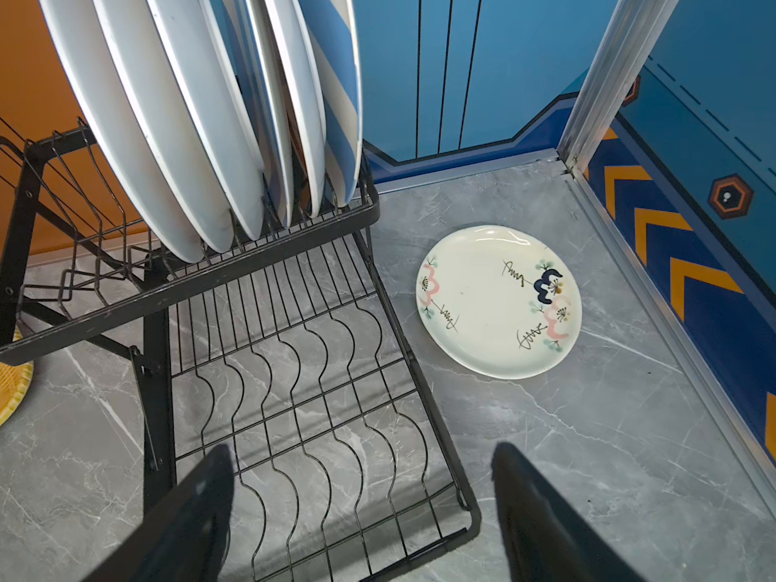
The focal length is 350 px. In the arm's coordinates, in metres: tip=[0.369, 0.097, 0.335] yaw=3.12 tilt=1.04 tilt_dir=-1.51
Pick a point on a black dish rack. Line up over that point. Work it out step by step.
Black dish rack: pixel (276, 367)
Where the gripper would land: (399, 489)
Offset right in the image ≈ -0.149 m
Offset up in the image ≈ 0.126 m
Image right, in the arm's axes = (cos(yaw), sin(yaw)) = (cos(3.12), sin(3.12)) = (-1.000, 0.022)
Image up, in the arm's axes = (-sin(yaw), cos(yaw)) = (-0.022, -1.000)
Move = offset right × image right + offset up × image up = -0.149 × (-1.000, 0.022) + 0.126 × (-0.022, -1.000) = (0.146, -0.129) m
New position = tip + move = (0.369, 0.097) + (0.146, -0.129) = (0.515, -0.032) m
Distance to move = √(0.146² + (-0.129)²) = 0.195 m
Lined up to begin with (within 0.02 m)? 0.195 ≥ 0.02, so no
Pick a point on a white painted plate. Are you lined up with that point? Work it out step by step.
White painted plate: pixel (148, 80)
Where the gripper would land: (399, 489)
Offset right in the image ≈ -0.092 m
Offset up in the image ≈ 0.142 m
Image right, in the arm's axes = (cos(yaw), sin(yaw)) = (cos(3.12), sin(3.12)) = (-1.000, 0.022)
Image up, in the arm's axes = (-sin(yaw), cos(yaw)) = (-0.022, -1.000)
Move = offset right × image right + offset up × image up = -0.092 × (-1.000, 0.022) + 0.142 × (-0.022, -1.000) = (0.089, -0.144) m
New position = tip + move = (0.369, 0.097) + (0.089, -0.144) = (0.458, -0.047) m
Distance to move = √(0.089² + (-0.144)²) = 0.169 m
Lined up (within 0.02 m)? 0.169 ≥ 0.02, so no
